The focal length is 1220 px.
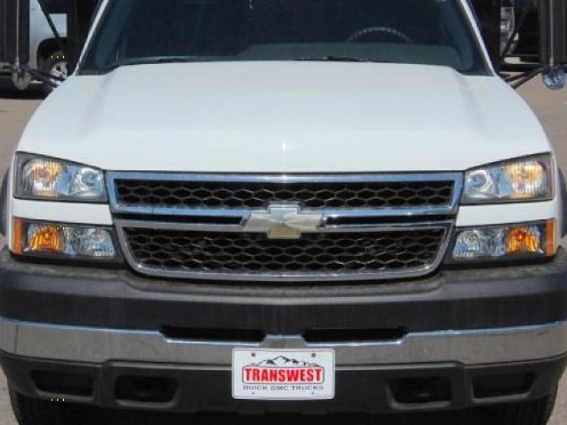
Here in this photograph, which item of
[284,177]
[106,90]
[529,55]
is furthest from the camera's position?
[529,55]

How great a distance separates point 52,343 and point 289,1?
2257 mm

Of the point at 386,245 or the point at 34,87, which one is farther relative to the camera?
the point at 34,87

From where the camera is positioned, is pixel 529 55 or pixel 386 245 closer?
pixel 386 245

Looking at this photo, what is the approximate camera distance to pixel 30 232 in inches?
167

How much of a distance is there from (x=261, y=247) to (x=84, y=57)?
5.93ft

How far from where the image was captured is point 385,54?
548cm

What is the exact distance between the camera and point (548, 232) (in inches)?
168

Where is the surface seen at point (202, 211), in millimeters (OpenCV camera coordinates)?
(-269, -2, 4084)

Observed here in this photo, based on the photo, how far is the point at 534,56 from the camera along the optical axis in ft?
21.8

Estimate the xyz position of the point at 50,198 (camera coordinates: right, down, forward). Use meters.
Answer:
(-0.80, -0.05, 4.20)

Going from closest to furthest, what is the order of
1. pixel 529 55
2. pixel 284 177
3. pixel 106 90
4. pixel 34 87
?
1. pixel 284 177
2. pixel 106 90
3. pixel 529 55
4. pixel 34 87

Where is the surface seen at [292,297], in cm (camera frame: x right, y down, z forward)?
(3, 28, 405)

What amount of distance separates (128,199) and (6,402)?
5.26 feet

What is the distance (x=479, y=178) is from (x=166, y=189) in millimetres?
1067

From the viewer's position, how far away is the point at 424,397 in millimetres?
4198

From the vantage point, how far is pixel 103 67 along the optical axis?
540 cm

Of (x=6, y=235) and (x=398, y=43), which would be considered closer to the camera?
(x=6, y=235)

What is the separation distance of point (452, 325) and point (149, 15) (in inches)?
92.0

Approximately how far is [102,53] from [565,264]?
2.35 m

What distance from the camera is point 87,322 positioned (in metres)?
4.08

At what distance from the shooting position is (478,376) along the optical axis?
163 inches

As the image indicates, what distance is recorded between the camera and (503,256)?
13.8 ft
